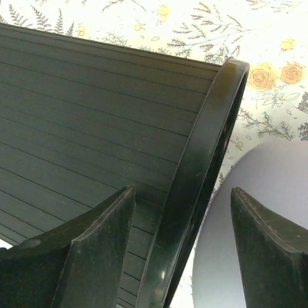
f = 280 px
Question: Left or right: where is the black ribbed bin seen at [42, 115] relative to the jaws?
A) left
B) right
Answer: A

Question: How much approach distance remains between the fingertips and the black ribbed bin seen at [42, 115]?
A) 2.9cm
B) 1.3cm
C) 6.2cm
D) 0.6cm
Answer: C

